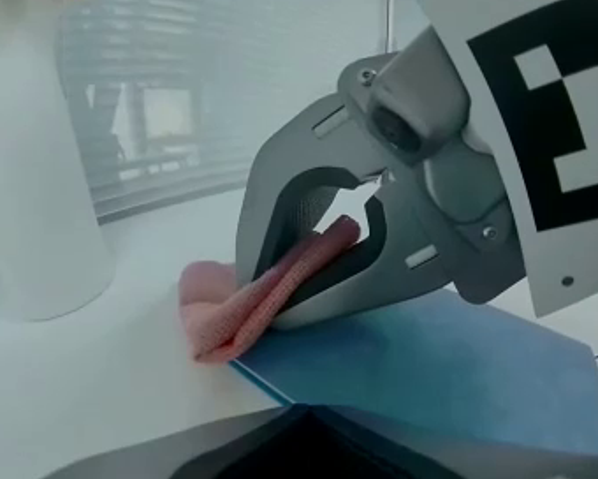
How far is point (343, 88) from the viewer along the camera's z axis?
0.11 m

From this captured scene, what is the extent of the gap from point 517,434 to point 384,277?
4.13 inches

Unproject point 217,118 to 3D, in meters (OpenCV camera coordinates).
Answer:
(-0.148, -0.224, 0.468)

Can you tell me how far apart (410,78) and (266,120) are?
1.714 feet

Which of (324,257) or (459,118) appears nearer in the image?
(459,118)

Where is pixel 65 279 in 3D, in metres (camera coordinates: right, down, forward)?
(-0.175, 0.024, 0.160)

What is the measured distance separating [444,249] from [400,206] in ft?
0.09

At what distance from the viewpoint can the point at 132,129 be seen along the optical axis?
361 millimetres

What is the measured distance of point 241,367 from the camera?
0.422 ft

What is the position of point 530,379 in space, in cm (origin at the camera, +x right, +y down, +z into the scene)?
(13.9, 7.8, 11.4)

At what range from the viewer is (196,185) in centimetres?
47.0

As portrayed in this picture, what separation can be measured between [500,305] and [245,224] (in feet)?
0.71

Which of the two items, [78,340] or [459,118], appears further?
[78,340]

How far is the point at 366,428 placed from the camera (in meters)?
0.06

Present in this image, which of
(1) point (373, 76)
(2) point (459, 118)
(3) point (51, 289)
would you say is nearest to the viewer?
(2) point (459, 118)

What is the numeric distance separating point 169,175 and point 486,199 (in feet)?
1.48

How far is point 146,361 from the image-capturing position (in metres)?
0.13

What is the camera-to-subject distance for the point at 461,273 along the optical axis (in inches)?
4.37

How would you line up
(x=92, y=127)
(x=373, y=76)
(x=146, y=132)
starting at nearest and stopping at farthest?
(x=373, y=76) < (x=92, y=127) < (x=146, y=132)

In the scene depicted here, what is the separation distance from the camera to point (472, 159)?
0.10m

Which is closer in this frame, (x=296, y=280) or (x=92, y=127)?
(x=296, y=280)

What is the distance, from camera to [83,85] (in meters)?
0.29

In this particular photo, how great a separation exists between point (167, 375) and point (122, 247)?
204mm
